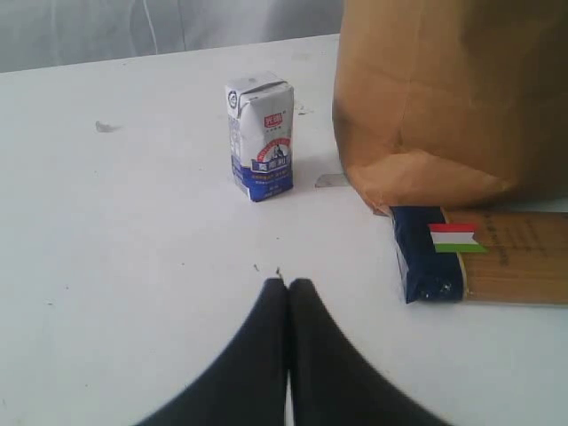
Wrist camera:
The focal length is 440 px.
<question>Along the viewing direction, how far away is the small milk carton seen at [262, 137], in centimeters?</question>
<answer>35.3 centimeters</answer>
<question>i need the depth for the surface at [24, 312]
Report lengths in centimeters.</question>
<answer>29.6 centimeters</answer>
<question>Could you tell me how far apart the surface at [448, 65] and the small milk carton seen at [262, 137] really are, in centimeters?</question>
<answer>14.7 centimeters</answer>
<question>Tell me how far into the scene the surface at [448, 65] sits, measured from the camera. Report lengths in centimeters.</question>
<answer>28.1 centimeters</answer>
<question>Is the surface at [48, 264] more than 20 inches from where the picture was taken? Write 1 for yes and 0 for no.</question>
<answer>0</answer>
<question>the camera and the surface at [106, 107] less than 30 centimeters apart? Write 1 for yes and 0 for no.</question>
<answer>0</answer>
